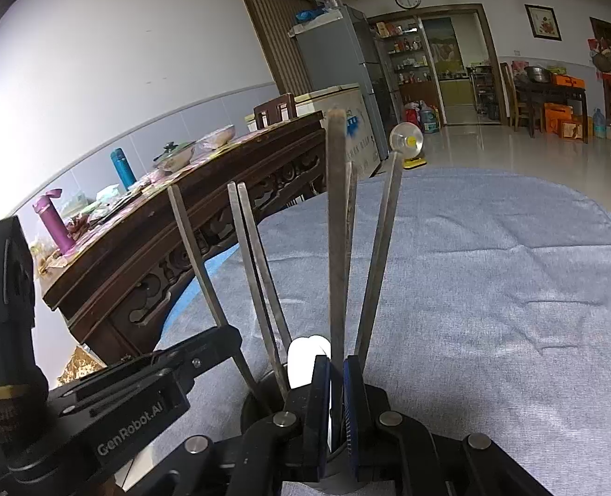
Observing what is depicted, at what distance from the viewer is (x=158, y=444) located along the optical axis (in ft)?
0.902

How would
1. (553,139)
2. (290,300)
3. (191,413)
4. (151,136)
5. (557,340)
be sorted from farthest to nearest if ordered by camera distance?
1. (553,139)
2. (151,136)
3. (290,300)
4. (191,413)
5. (557,340)

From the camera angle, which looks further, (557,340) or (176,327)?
(176,327)

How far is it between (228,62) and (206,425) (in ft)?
7.993

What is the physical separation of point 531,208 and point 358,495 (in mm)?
558

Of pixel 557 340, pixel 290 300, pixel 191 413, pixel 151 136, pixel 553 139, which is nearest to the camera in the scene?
pixel 557 340

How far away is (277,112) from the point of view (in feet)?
4.957

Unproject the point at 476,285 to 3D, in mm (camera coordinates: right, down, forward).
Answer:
(226, 45, 326)

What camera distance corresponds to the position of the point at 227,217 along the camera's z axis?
72.0 cm

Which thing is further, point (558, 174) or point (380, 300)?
point (558, 174)

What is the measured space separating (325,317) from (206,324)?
21.6 centimetres

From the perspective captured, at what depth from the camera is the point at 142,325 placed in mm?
503

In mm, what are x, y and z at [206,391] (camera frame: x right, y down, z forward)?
(-137, 188, 333)

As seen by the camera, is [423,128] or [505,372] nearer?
[505,372]

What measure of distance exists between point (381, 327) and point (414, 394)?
0.340ft

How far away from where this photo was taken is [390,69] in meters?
3.212

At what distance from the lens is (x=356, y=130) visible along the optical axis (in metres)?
2.264

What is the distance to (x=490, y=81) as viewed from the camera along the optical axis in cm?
337.6

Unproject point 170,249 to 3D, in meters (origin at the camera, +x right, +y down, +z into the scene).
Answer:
(-0.297, -0.004, 0.578)

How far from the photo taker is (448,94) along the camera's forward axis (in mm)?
3968

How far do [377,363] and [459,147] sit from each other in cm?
328.9

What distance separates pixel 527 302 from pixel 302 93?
2961 millimetres

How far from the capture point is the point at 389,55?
138.23 inches
